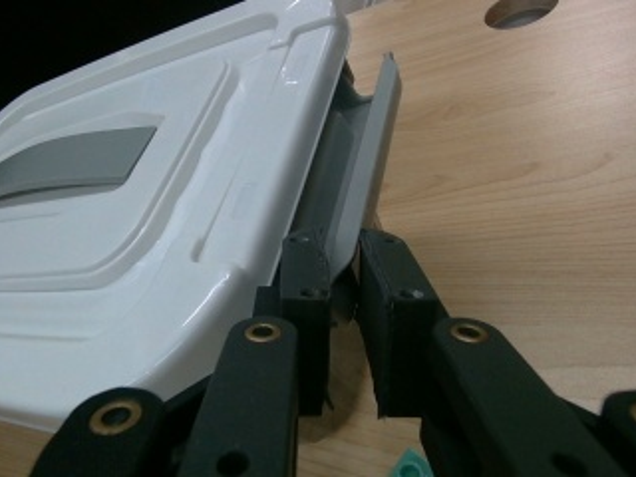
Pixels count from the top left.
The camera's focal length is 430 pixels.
Q1. Which of these is closer to the viewer: the spot at pixel [346, 360] or the spot at pixel [414, 132]?
A1. the spot at pixel [346, 360]

Q2. Is the spot at pixel [527, 223] set back farther from the camera than the spot at pixel [595, 362]? (Y/N)
A2. Y

Q3. Depth estimate for the spot at pixel [462, 86], please. Give it in cm.
A3. around 30.0 cm

Q4. How distant is the spot at pixel [346, 360] from the spot at pixel [595, 362], in cm?
A4. around 10.4 cm

Q5. Please tell me whether the spot at pixel [483, 344] or the spot at pixel [261, 158] is farther from the camera.
A5. the spot at pixel [261, 158]

Q6. How far off is the spot at pixel [483, 344] from the spot at pixel [462, 86], in cm?
A6. around 27.2 cm

Q7. Tell me the distance between the spot at pixel [527, 223] and the spot at pixel [261, 158]. Give it in cm.
A7. around 15.9 cm

